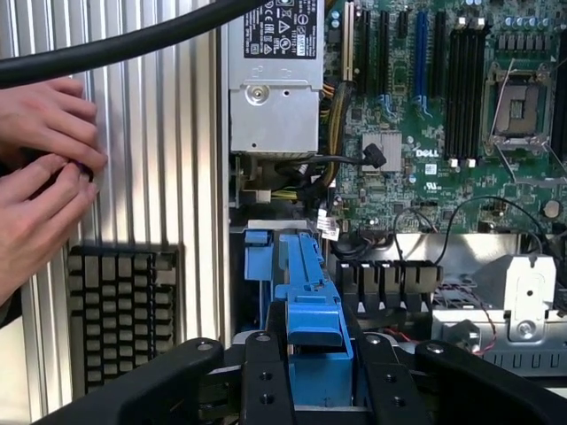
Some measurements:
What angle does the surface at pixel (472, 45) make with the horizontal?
4°

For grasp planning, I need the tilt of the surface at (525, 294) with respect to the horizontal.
3°

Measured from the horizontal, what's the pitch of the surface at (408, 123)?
1°

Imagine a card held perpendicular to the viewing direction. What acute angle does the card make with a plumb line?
84°

